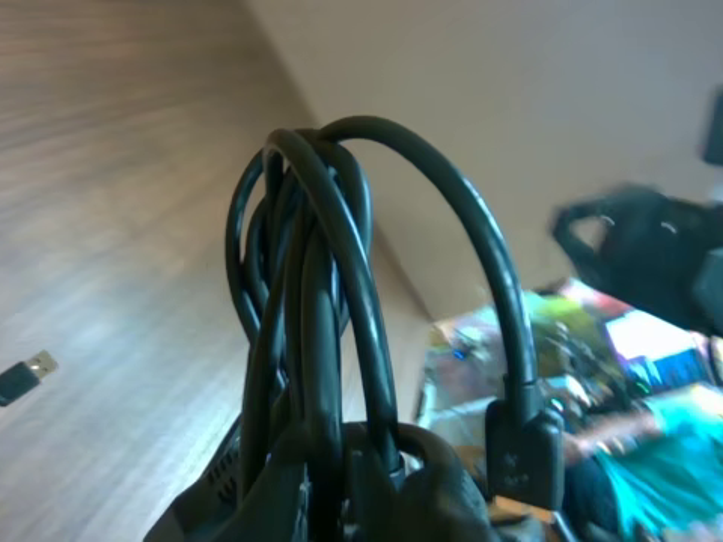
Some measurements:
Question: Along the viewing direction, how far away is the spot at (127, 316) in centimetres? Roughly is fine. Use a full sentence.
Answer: The z-distance from the camera to the spot at (127, 316) is 37 centimeters.

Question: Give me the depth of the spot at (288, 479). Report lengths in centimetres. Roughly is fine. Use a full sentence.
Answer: Measured from the camera, the spot at (288, 479) is 7 centimeters away.

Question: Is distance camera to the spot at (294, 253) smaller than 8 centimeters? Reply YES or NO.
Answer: NO

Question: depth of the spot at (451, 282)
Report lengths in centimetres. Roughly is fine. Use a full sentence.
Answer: The picture puts the spot at (451, 282) at a depth of 92 centimeters.

